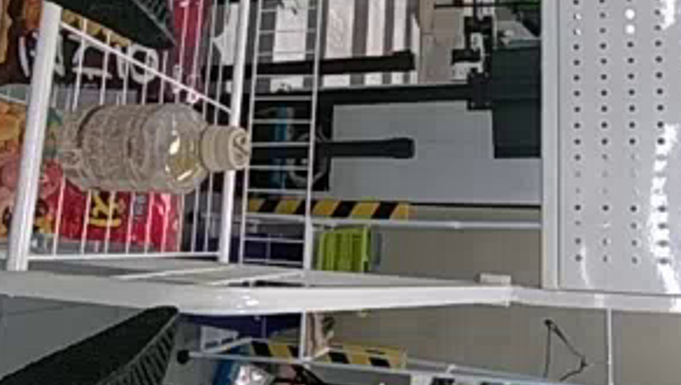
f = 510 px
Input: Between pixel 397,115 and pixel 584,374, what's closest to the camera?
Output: pixel 584,374
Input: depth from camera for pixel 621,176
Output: 0.46 metres
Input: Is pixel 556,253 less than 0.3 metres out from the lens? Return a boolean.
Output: false
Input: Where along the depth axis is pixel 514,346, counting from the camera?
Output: 1.97 metres
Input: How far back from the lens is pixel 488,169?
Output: 2.13 metres
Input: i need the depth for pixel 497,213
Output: 2.10 metres
